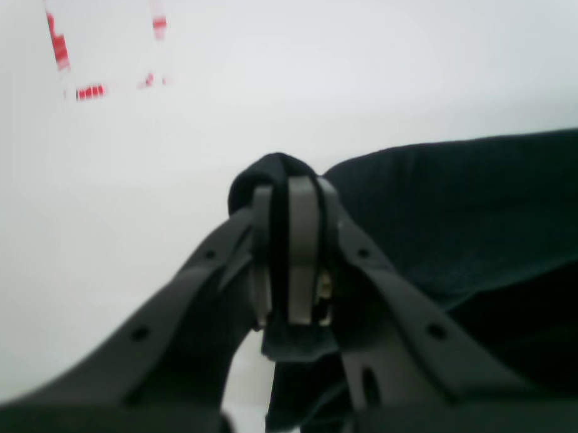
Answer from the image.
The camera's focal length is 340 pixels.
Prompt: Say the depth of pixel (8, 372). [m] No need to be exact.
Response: 0.26

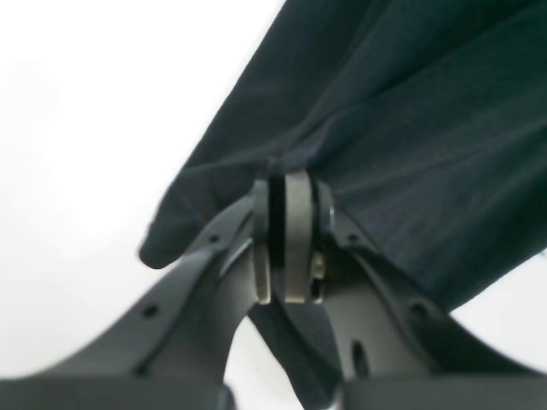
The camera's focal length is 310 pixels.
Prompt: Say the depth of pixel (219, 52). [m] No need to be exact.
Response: 0.19

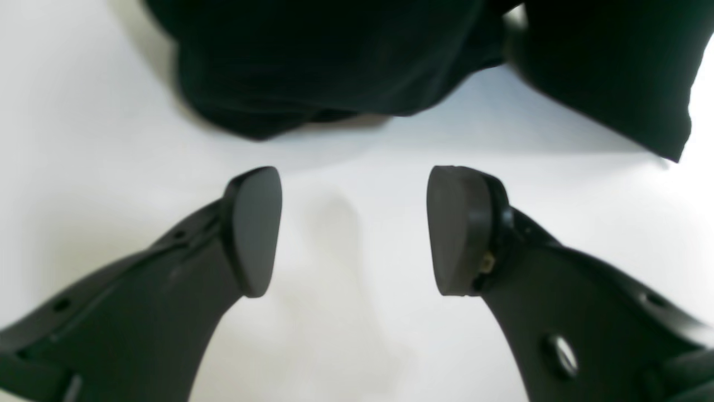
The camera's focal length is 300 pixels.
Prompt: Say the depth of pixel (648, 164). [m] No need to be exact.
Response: 0.22

